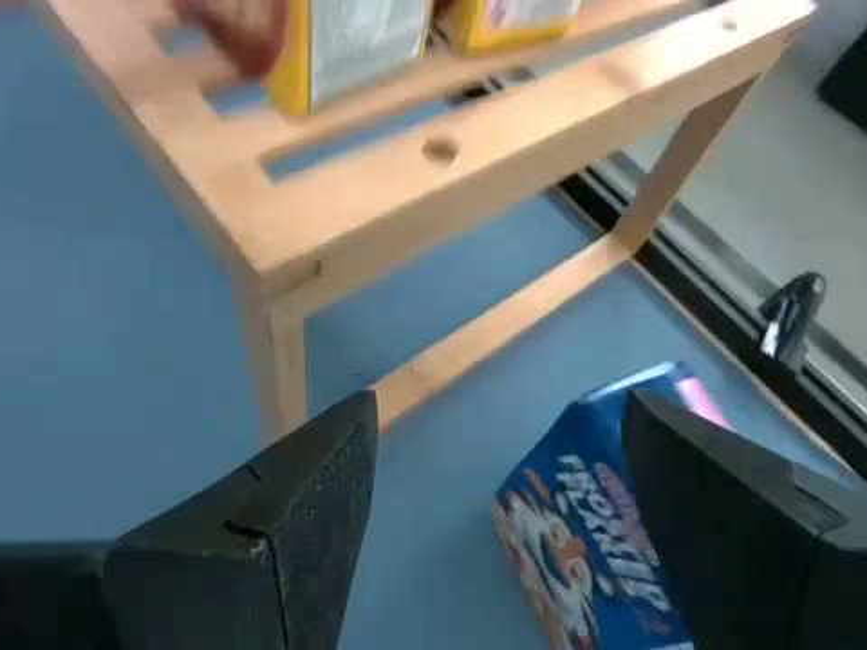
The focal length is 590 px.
Q: Which way, up or down in its own camera frame, should the end effector shift to point directly at the blue cereal box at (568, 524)?
A: down
Q: Depth reading at the blue cereal box in centimeters? Roughly is fine.
A: 21 centimeters
Q: So is the blue cereal box left of the fingers, or right of them?
A: right
